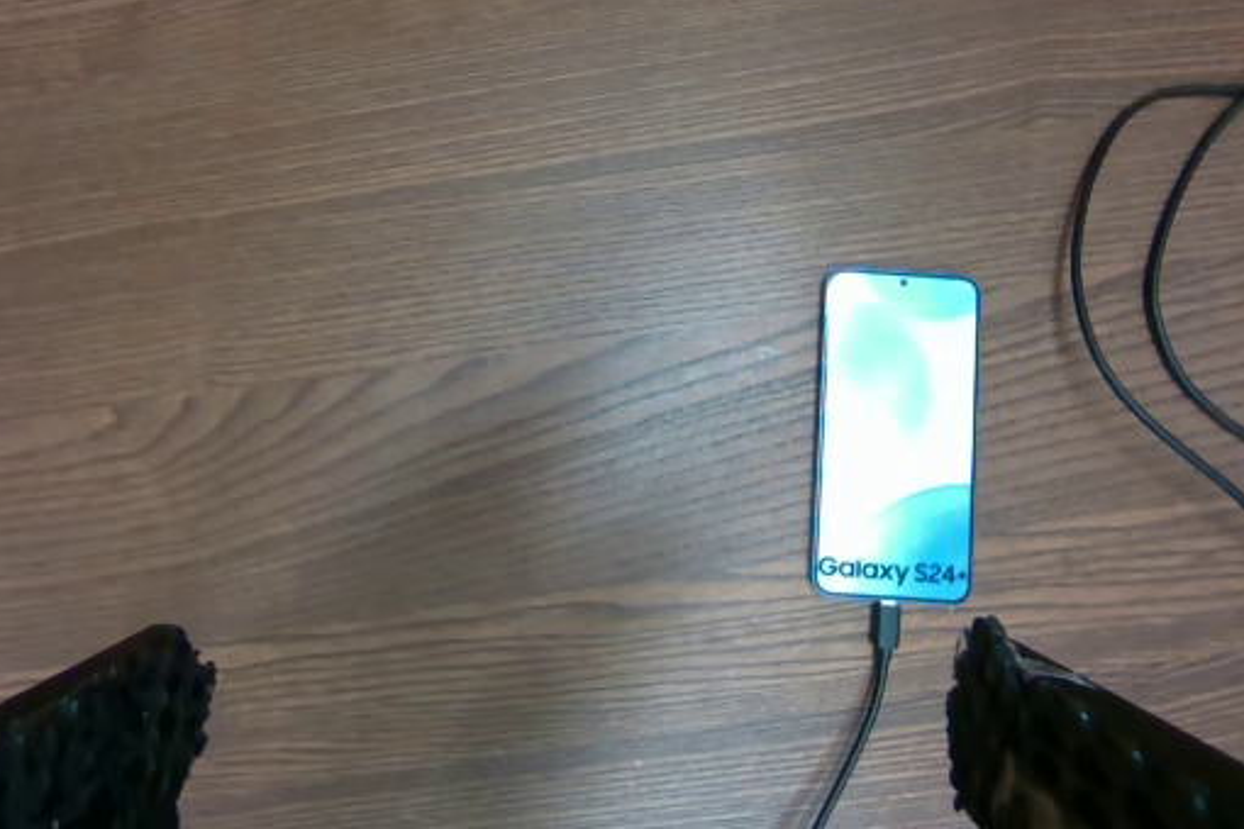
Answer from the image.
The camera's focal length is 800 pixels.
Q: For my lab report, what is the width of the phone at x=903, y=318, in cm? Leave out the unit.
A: 7.4
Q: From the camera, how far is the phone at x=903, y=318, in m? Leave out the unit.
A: 0.386
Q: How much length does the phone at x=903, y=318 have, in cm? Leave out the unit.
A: 15.8
